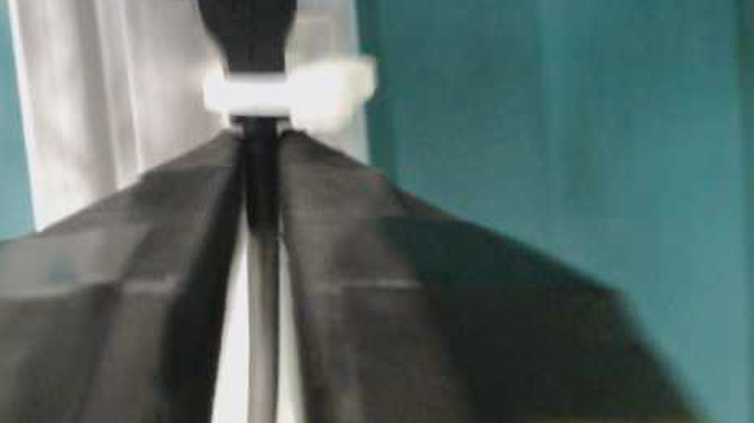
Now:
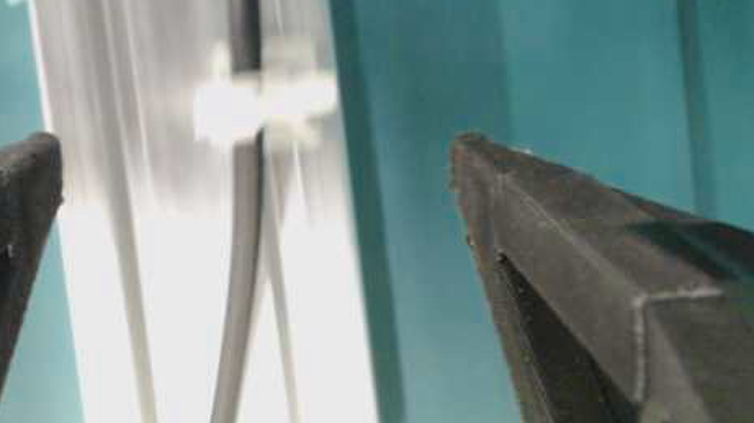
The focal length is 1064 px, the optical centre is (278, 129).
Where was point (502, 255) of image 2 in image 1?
on the gripper
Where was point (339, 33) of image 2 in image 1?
[356, 3]
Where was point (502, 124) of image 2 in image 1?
[534, 111]
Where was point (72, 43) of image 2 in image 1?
[54, 8]
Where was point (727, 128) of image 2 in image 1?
out of view
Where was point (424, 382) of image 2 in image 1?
hidden
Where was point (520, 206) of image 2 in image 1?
on the gripper
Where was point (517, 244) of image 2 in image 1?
on the gripper
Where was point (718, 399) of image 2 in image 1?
on the gripper
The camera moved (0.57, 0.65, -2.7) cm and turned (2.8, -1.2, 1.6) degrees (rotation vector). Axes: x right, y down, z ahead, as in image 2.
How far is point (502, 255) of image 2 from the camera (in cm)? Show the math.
In image 1: it moves with the camera, so can't triangulate
Depth by eye ≈ 13.9 cm
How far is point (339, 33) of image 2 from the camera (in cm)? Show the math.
In image 1: (356, 3)
Lens distortion: small
Corrected for the turn = (356, 3) rotated by (-2.8, 1.2, -1.6) degrees = (375, 53)
Parallax in x = 375 - 339 = 36 px
Pixels from centre = 375 - 278 = 97 px
Depth = (focal length * move right - pixels from centre * move ahead) / parallax = (1064 * 0.57 - 97 * (-2.7)) / 36 = (606.48 - (-261.9)) / 36 = 868.38 / 36 = 24.1 cm
